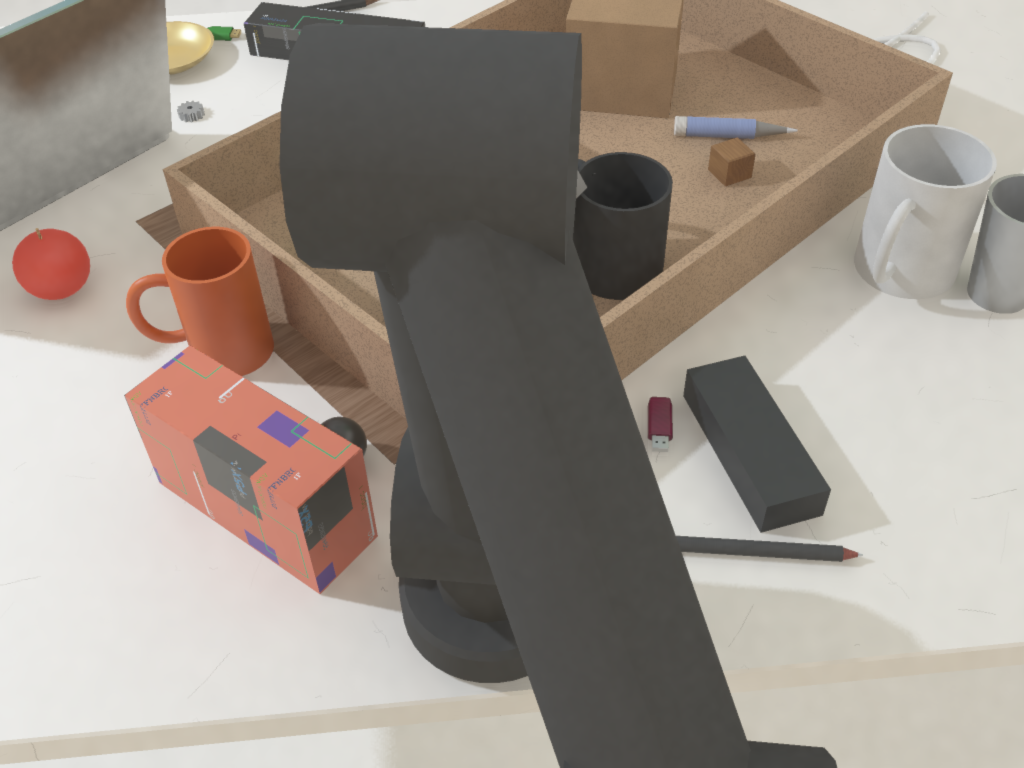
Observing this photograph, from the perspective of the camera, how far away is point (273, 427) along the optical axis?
71.5 centimetres

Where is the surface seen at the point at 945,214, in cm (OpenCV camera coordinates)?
(33.8, -13.2, 86.2)

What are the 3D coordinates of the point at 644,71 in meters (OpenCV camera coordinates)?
(0.129, -0.304, 1.077)

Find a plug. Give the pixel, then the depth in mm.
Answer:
(660,423), 827 mm

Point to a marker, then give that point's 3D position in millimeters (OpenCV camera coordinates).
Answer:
(726, 127), at (208, -249, 1072)

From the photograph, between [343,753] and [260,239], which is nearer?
[260,239]

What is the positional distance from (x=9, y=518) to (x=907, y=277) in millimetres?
720

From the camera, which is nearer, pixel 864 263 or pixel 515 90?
pixel 515 90

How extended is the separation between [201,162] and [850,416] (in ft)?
1.909

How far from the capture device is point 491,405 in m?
0.379

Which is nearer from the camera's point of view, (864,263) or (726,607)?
(726,607)

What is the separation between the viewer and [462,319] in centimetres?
37.9

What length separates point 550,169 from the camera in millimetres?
366

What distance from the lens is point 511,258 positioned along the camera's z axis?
37.9 centimetres

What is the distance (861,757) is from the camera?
1552mm

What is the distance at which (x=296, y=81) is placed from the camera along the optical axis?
14.72 inches

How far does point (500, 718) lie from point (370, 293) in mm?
875

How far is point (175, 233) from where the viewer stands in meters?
1.004

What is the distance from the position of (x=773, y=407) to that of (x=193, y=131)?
0.658m
